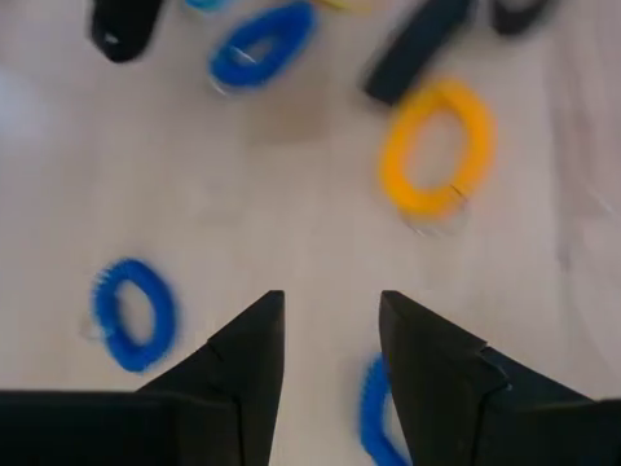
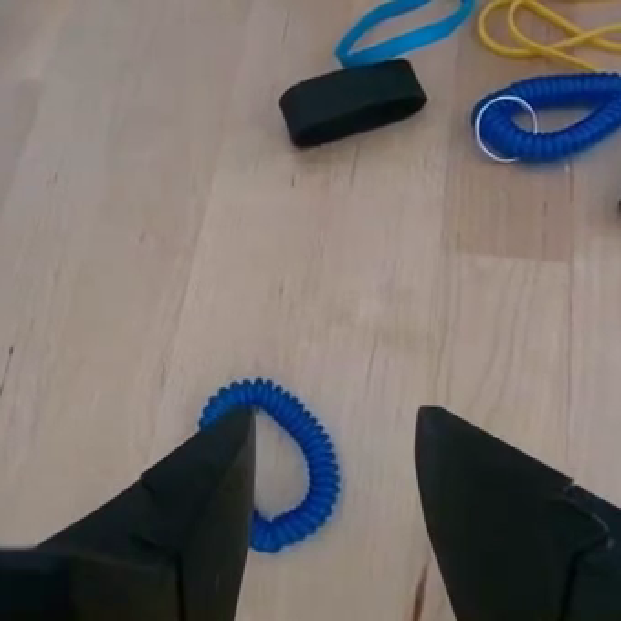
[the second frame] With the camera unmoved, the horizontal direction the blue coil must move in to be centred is left.
